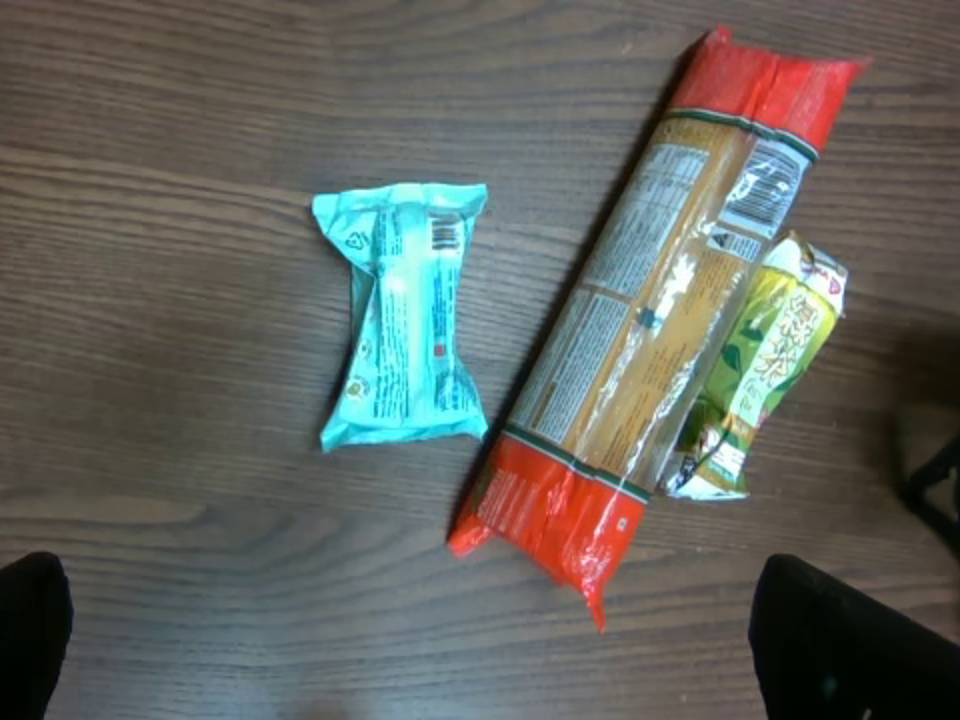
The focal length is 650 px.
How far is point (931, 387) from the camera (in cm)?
37.3
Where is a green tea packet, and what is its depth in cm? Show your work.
Position in the image: (783, 329)
Edge pixels: (692, 499), (819, 252)
Apparent size = sqrt((819 - 692)^2 + (499 - 252)^2) = 278 px
Real size: about 13.8 cm
Depth = focal length * real size / apparent size = 650 * 13.8 / 278 = 32.3 cm
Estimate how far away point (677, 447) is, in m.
0.32
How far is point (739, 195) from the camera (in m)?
0.30
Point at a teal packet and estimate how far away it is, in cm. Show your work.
Position in the image: (401, 227)
Edge pixels: (399, 184), (408, 440)
Apparent size = sqrt((408 - 399)^2 + (440 - 184)^2) = 256 px
Real size: about 12.4 cm
Depth = focal length * real size / apparent size = 650 * 12.4 / 256 = 31.5 cm
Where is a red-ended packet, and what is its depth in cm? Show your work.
Position in the image: (583, 447)
Edge pixels: (536, 559), (771, 53)
Apparent size = sqrt((771 - 536)^2 + (559 - 53)^2) = 558 px
Real size: about 26.5 cm
Depth = focal length * real size / apparent size = 650 * 26.5 / 558 = 30.9 cm
